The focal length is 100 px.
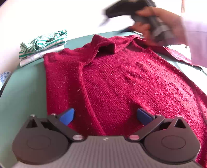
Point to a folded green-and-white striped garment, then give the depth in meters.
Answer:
(45, 41), 0.323 meters

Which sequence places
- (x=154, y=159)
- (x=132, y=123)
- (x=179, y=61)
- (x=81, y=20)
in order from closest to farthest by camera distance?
1. (x=154, y=159)
2. (x=132, y=123)
3. (x=179, y=61)
4. (x=81, y=20)

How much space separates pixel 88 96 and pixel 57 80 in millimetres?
90

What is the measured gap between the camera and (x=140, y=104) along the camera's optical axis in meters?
0.150

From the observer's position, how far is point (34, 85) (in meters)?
0.221

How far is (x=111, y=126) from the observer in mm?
129

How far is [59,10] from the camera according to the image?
1.248 ft

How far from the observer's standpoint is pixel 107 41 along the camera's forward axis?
266mm

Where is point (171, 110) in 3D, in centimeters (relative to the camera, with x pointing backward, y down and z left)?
(-13.4, 4.0, -11.1)

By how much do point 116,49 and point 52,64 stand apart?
0.208m

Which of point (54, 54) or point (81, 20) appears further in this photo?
point (81, 20)

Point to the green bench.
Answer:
[23,93]

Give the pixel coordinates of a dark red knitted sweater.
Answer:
(122,82)

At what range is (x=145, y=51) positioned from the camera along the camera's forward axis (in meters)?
0.303

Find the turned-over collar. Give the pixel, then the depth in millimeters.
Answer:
(103, 45), 274 millimeters

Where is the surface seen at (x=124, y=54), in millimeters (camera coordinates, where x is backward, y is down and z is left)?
(-289, -100, -56)

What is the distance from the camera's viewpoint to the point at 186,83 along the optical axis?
0.176 metres

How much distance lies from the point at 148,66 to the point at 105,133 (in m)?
0.198

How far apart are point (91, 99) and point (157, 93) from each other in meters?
0.124

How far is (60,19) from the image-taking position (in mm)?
423

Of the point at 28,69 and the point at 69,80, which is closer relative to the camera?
the point at 69,80
